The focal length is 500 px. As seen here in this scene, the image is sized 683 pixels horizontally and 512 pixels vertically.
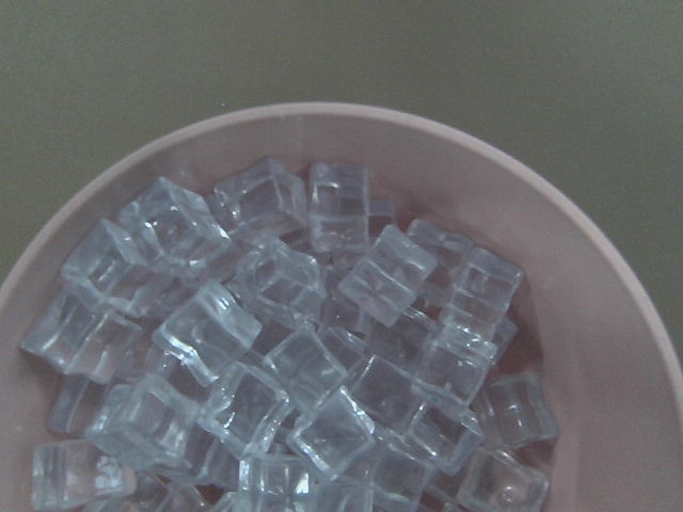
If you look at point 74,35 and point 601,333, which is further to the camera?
point 74,35

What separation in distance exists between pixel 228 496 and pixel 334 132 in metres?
0.129

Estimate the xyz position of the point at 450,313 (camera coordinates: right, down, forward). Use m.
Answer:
(0.038, 0.019, 0.175)

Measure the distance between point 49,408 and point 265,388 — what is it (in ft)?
0.238

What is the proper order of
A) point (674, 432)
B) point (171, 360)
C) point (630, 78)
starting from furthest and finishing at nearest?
point (630, 78) → point (171, 360) → point (674, 432)

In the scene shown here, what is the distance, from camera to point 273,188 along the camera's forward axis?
0.166 m

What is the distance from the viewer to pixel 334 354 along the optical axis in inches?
6.69

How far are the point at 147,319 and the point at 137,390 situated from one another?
23 millimetres

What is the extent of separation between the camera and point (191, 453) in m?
0.168

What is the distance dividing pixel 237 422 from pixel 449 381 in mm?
74

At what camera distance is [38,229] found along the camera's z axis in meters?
0.238

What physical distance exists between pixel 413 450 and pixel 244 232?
3.74 inches

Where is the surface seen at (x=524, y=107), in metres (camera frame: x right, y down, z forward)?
(0.085, -0.071, 0.232)

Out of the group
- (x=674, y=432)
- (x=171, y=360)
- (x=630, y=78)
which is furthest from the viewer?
(x=630, y=78)

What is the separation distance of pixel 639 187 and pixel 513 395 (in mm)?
120

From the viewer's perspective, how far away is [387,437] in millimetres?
172

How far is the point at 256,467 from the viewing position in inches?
6.56

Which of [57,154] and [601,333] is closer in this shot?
[601,333]

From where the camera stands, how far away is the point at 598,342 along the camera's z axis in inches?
6.21

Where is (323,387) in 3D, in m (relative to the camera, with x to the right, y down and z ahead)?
(-0.006, 0.044, 0.168)

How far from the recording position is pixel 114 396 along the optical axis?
162mm

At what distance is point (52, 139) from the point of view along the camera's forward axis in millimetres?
241

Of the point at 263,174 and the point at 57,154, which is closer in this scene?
the point at 263,174
